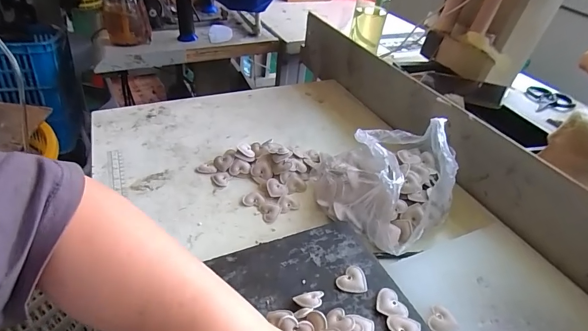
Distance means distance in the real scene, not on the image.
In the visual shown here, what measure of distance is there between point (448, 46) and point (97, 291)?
904mm

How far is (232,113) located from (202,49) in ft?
1.258

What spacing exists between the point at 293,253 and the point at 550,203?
13.22 inches

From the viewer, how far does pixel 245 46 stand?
1.007m

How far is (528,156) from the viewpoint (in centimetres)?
49.1

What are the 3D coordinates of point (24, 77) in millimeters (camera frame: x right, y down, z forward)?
(-752, -246, 935)

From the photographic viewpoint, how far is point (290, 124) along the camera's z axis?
2.282ft

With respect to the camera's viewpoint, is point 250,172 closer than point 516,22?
Yes

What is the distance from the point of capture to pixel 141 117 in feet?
2.182

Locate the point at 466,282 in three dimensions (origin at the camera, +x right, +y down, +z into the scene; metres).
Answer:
(0.193, 0.131, 0.416)

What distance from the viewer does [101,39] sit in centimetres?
101.5

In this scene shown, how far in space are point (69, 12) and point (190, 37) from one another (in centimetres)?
169.4

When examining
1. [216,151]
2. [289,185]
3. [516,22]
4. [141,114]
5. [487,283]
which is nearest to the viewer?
[487,283]

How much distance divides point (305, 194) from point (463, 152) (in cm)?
26.0

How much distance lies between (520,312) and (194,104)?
2.010 ft

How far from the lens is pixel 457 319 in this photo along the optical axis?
14.82 inches

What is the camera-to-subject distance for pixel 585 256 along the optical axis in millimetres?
450

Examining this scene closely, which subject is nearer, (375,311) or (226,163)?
(375,311)

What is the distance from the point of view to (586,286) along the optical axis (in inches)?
17.75

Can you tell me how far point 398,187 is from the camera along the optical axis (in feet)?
1.284

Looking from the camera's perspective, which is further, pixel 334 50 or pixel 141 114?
pixel 334 50

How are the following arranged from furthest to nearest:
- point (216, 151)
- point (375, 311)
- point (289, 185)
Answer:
point (216, 151) > point (289, 185) > point (375, 311)

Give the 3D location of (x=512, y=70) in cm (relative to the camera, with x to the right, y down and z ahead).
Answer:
(49.9, -22.0, 83.5)
